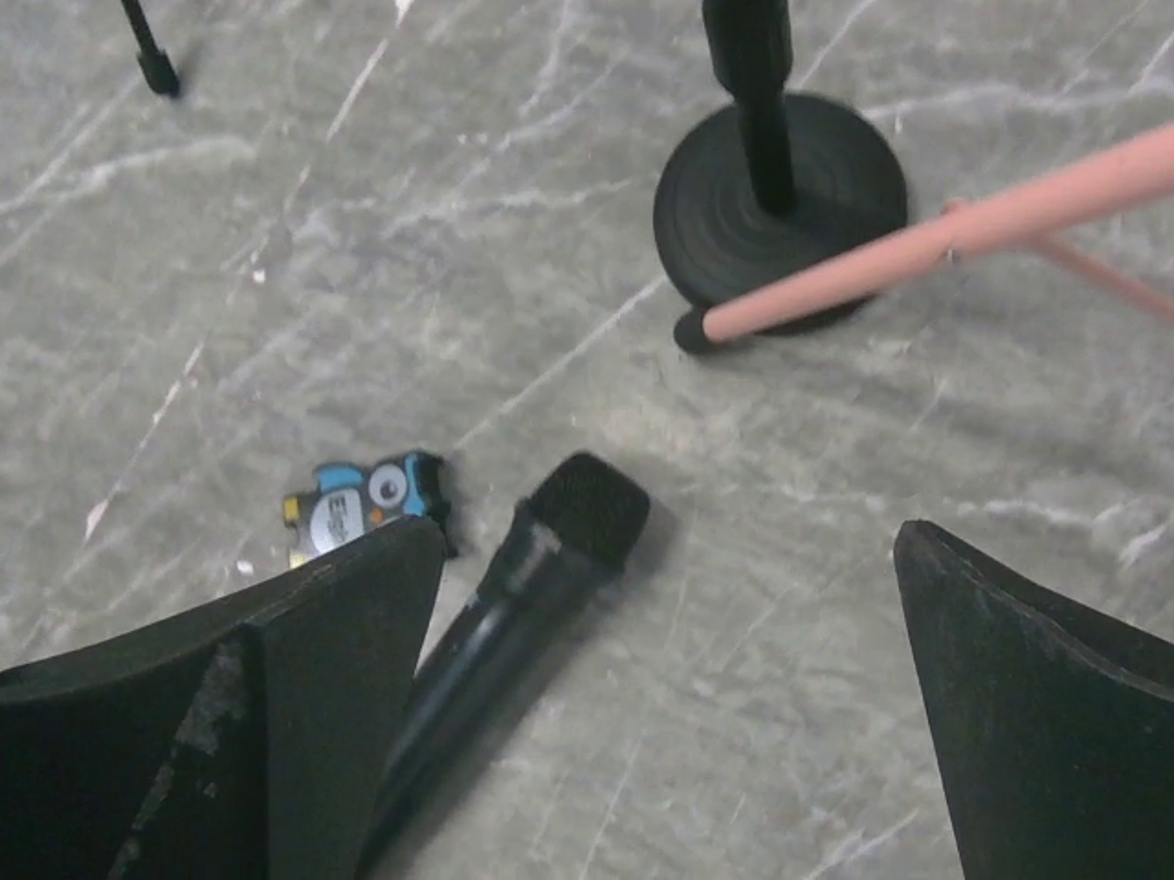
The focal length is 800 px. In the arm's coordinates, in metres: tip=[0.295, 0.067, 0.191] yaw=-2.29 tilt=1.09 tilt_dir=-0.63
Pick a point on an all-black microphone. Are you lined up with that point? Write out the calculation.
All-black microphone: pixel (578, 523)
Going straight down, the gripper lands at: (756, 574)
Offset right in the image ≈ -0.062 m
Offset up in the image ≈ 0.018 m
Image right, in the arm's axes = (cos(yaw), sin(yaw)) = (cos(-2.29), sin(-2.29)) = (-0.659, -0.752)
Image up, in the arm's axes = (-sin(yaw), cos(yaw)) = (0.752, -0.659)
Move = offset right × image right + offset up × image up = -0.062 × (-0.659, -0.752) + 0.018 × (0.752, -0.659) = (0.054, 0.035) m
Goal = tip + move = (0.295, 0.067) + (0.054, 0.035) = (0.349, 0.102) m
Distance to move = √(0.054² + 0.035²) = 0.064 m
Lined up (within 0.02 m)? 0.064 ≥ 0.02, so no
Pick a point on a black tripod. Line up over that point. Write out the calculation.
Black tripod: pixel (156, 68)
Going straight down, the gripper lands at: (756, 574)
Offset right in the image ≈ -0.307 m
Offset up in the image ≈ 0.261 m
Image right, in the arm's axes = (cos(yaw), sin(yaw)) = (cos(-2.29), sin(-2.29)) = (-0.659, -0.752)
Image up, in the arm's axes = (-sin(yaw), cos(yaw)) = (0.752, -0.659)
Move = offset right × image right + offset up × image up = -0.307 × (-0.659, -0.752) + 0.261 × (0.752, -0.659) = (0.399, 0.059) m
Goal = tip + move = (0.295, 0.067) + (0.399, 0.059) = (0.694, 0.126) m
Distance to move = √(0.399² + 0.059²) = 0.403 m
Lined up before moving (within 0.02 m)? 0.403 ≥ 0.02, so no
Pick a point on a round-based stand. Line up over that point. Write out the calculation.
Round-based stand: pixel (729, 248)
Going straight down, the gripper lands at: (756, 574)
Offset right in the image ≈ -0.008 m
Offset up in the image ≈ 0.135 m
Image right, in the arm's axes = (cos(yaw), sin(yaw)) = (cos(-2.29), sin(-2.29)) = (-0.659, -0.752)
Image up, in the arm's axes = (-sin(yaw), cos(yaw)) = (0.752, -0.659)
Move = offset right × image right + offset up × image up = -0.008 × (-0.659, -0.752) + 0.135 × (0.752, -0.659) = (0.107, -0.083) m
Goal = tip + move = (0.295, 0.067) + (0.107, -0.083) = (0.402, -0.016) m
Distance to move = √(0.107² + (-0.083)²) = 0.135 m
Lined up before moving (within 0.02 m)? 0.135 ≥ 0.02, so no
